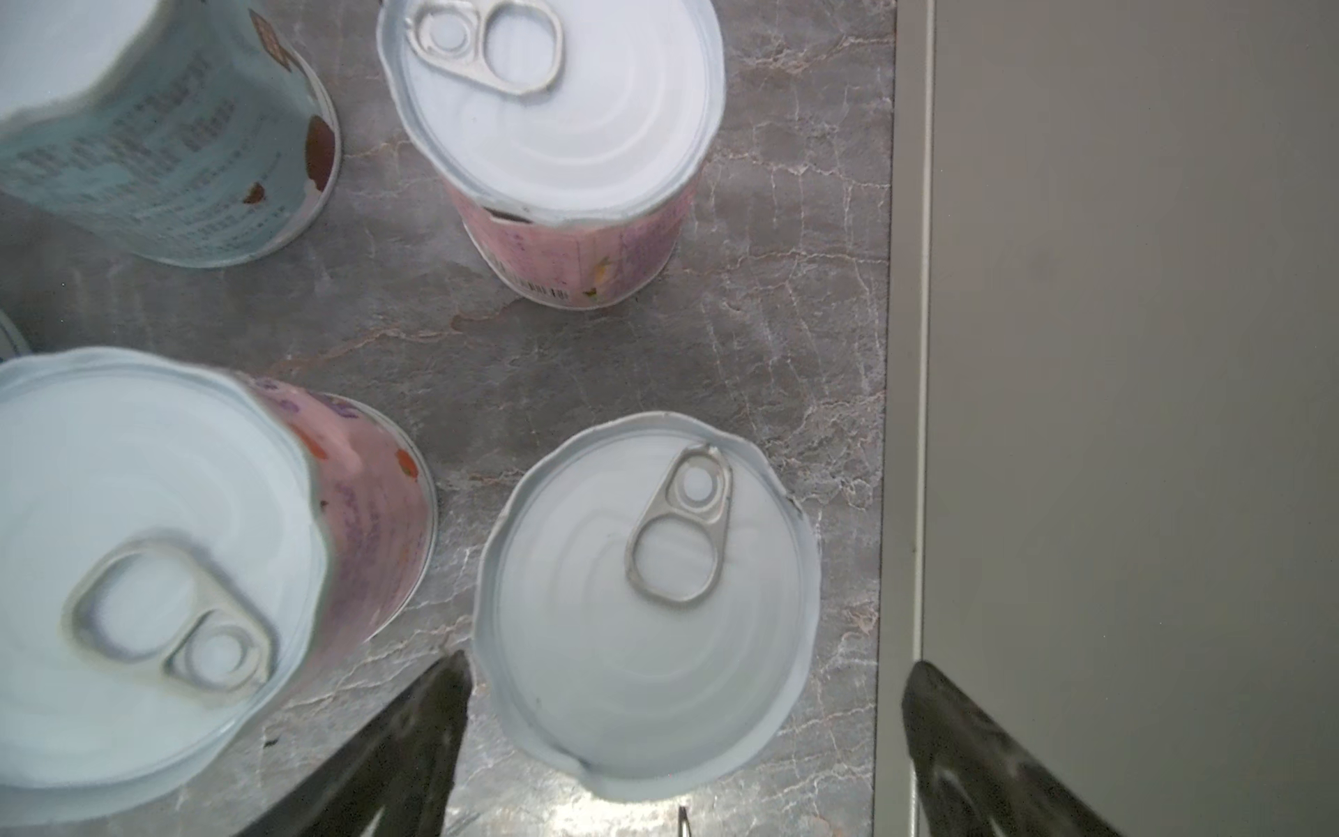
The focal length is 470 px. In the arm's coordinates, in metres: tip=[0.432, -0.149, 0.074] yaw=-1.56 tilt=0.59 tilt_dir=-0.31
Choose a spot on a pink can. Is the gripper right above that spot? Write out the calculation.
Pink can: pixel (565, 145)
Going straight down, the gripper lands at: (675, 671)
Gap right in the image ≈ -0.025 m
Gap up in the image ≈ 0.107 m
Image right, in the arm's axes = (cos(yaw), sin(yaw)) = (cos(-1.56), sin(-1.56)) = (0.011, -1.000)
Image up, in the arm's axes = (-sin(yaw), cos(yaw)) = (1.000, 0.011)
Move = gap right * image right + gap up * image up = -0.025 * (0.011, -1.000) + 0.107 * (1.000, 0.011) = (0.107, 0.026) m
Target = tip + move = (0.432, -0.149) + (0.107, 0.026) = (0.539, -0.123) m
Distance to move = sqrt(0.107^2 + 0.026^2) = 0.110 m
Lined up (within 0.02 m)? 0.110 >= 0.02, so no
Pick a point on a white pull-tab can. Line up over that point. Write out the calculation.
White pull-tab can: pixel (646, 609)
Going straight down, the gripper lands at: (675, 671)
Gap right in the image ≈ -0.007 m
Gap up in the image ≈ 0.012 m
Image right, in the arm's axes = (cos(yaw), sin(yaw)) = (cos(-1.56), sin(-1.56)) = (0.011, -1.000)
Image up, in the arm's axes = (-sin(yaw), cos(yaw)) = (1.000, 0.011)
Move = gap right * image right + gap up * image up = -0.007 * (0.011, -1.000) + 0.012 * (1.000, 0.011) = (0.012, 0.007) m
Target = tip + move = (0.432, -0.149) + (0.012, 0.007) = (0.444, -0.142) m
Distance to move = sqrt(0.012^2 + 0.007^2) = 0.014 m
Lined up already (within 0.02 m)? 0.014 < 0.02, so yes
